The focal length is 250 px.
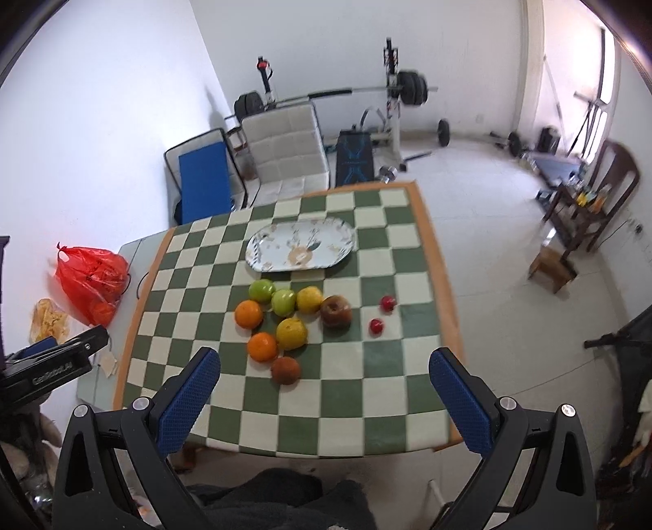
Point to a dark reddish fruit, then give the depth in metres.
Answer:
(286, 370), 0.440 metres

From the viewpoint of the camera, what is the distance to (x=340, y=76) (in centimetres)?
172.6

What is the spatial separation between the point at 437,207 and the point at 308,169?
98.3 centimetres

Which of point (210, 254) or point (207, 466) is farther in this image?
point (207, 466)

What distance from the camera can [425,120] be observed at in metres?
2.072

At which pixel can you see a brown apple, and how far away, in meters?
[335,311], 0.483 meters

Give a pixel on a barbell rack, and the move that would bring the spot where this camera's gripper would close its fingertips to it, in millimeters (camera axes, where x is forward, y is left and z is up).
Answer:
(391, 102), offset (1556, -566, 1505)

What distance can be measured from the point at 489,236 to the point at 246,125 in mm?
1678

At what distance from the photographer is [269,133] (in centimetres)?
116.8

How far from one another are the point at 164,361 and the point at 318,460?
80.6cm

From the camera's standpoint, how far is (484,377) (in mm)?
1001

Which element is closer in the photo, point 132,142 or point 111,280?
point 111,280

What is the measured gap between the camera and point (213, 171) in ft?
3.835

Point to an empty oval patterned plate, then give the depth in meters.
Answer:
(300,248), 0.645 meters

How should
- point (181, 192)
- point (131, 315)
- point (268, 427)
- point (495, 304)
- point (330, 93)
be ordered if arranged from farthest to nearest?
point (330, 93), point (181, 192), point (495, 304), point (131, 315), point (268, 427)

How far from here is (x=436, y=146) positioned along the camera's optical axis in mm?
2143

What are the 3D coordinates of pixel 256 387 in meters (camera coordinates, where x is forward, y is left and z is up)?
(0.475, 0.139, -0.230)

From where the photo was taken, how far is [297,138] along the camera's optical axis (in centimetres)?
118.3

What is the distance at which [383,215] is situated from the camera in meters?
0.672

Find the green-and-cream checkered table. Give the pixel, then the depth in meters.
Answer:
[391, 391], 0.428 meters

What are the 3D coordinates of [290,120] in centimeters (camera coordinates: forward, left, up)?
(110.9, 17.4, 81.0)

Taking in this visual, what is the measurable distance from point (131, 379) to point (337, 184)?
1.682 m
